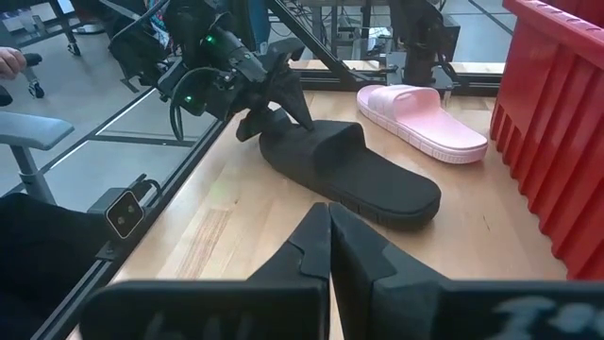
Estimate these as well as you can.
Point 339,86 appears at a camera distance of 662 mm.
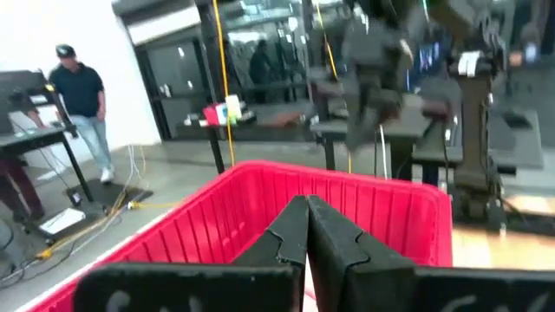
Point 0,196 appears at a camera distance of 2363 mm.
